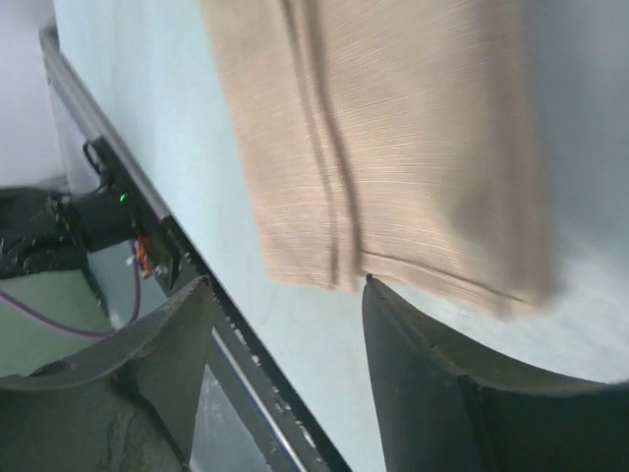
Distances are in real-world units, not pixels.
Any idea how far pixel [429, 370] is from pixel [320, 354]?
~21 centimetres
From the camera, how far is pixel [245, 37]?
About 22 centimetres from the camera.
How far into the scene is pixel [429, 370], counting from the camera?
It's 8 centimetres away.
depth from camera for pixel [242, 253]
32 centimetres, roughly.
